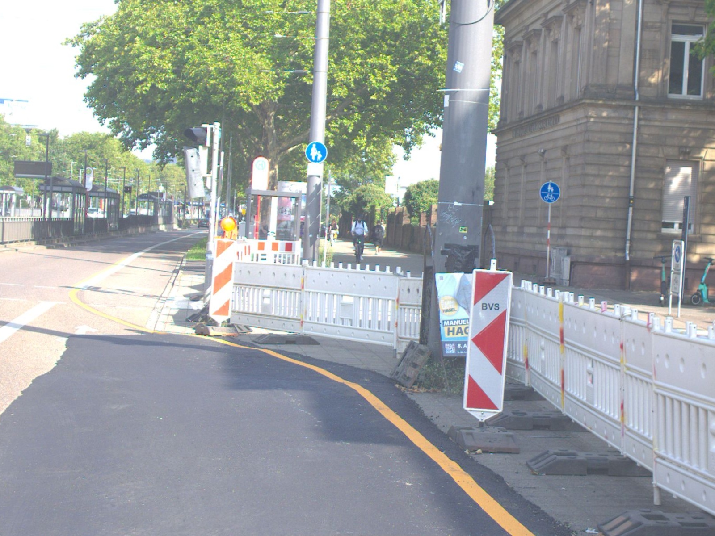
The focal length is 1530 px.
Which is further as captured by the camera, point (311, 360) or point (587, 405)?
point (311, 360)

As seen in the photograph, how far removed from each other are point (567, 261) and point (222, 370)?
1204 inches

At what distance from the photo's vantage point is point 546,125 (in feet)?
169

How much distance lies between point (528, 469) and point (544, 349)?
3.61 metres

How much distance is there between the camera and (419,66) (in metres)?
66.0

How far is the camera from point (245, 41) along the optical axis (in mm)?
55328

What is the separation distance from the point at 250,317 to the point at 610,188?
2333cm

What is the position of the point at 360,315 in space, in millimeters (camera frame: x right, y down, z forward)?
(40, 597, 19583)

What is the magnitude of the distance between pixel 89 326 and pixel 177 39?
37.4 meters

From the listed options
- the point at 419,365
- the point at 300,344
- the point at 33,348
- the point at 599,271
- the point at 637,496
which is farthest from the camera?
the point at 599,271

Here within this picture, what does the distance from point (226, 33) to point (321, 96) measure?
19468 millimetres

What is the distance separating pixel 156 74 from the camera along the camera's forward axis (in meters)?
56.7

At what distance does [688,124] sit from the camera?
143 ft

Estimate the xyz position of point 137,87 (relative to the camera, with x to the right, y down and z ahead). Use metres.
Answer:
(-8.57, -6.97, 59.56)

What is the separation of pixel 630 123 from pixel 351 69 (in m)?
16.6

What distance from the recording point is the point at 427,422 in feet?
37.8

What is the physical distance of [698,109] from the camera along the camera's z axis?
4357 centimetres

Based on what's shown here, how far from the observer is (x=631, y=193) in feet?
143

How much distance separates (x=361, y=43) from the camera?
2257 inches

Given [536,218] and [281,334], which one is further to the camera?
[536,218]

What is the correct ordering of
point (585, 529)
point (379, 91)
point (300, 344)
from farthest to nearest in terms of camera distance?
point (379, 91) > point (300, 344) > point (585, 529)

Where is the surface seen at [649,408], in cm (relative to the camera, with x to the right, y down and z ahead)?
(186, 89, 976)
